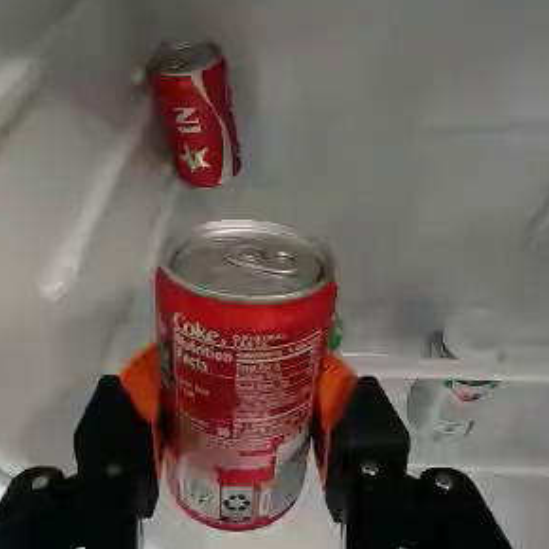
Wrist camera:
Prompt: Give your best guess for how wide the red metal can at pixel column 245, row 286 is.
Response: 5.2 centimetres

Prompt: Is it the red metal can at pixel column 245, row 286 or the fridge that's closer to the camera?
Response: the red metal can

Prompt: How long is the red metal can at pixel column 245, row 286 from one end to the other?
Response: 11.5 centimetres

